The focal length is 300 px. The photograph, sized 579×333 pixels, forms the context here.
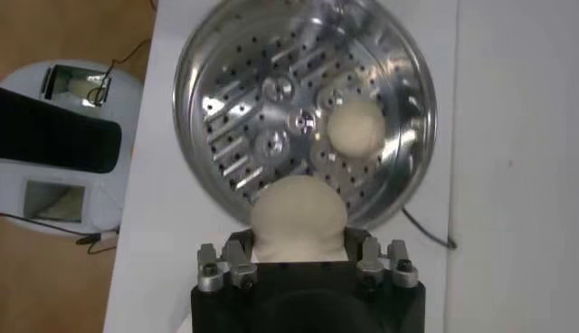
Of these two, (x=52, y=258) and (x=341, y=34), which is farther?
(x=52, y=258)

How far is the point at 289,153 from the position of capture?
39.4 centimetres

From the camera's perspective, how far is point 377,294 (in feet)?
0.48

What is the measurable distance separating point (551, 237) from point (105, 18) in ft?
5.32

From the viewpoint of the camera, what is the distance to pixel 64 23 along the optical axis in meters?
1.18

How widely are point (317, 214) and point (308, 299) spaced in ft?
0.30

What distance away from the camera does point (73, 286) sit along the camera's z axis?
112.4 cm

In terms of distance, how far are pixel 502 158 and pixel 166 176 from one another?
65.9cm

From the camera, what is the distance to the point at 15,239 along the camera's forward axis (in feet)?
3.65

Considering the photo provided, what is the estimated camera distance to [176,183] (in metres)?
0.51

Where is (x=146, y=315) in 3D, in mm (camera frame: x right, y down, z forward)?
(-236, 233, 479)

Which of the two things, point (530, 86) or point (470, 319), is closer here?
point (470, 319)

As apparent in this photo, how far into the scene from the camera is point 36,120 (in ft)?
2.46

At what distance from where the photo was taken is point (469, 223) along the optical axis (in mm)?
583

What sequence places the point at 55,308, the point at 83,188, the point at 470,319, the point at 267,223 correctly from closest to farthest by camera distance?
the point at 267,223 < the point at 470,319 < the point at 83,188 < the point at 55,308

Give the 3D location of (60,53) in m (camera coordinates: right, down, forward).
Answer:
(-0.917, -0.467, 1.169)

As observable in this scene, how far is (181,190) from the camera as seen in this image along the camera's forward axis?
0.51 m

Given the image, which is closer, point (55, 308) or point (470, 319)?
point (470, 319)

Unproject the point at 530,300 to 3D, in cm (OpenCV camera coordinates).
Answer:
(47.1, 25.4, 58.1)

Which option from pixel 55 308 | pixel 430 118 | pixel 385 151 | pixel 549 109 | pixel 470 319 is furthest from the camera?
pixel 55 308

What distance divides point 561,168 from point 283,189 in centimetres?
70.1

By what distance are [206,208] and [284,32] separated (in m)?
0.31

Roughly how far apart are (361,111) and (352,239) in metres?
0.20
